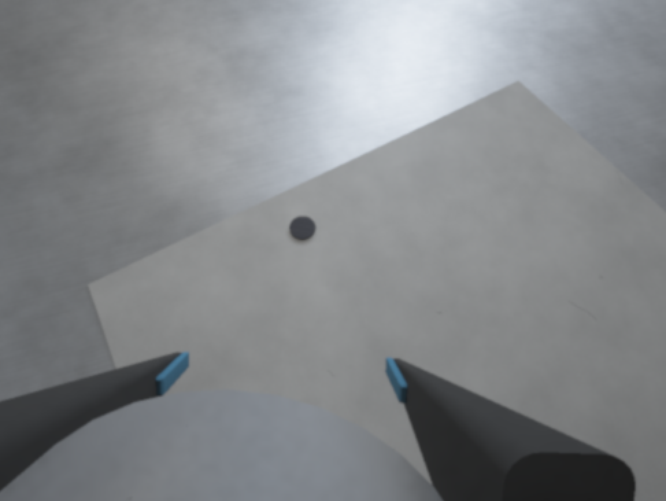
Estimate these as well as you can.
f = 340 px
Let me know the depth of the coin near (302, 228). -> 25.2 cm
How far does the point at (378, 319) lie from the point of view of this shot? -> 23.0 cm
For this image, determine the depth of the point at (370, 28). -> 35.4 cm
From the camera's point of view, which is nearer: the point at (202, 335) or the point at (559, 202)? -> The point at (202, 335)
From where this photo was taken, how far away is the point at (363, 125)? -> 30.0 cm
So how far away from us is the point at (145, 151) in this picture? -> 27.7 cm
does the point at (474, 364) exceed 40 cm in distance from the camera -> No
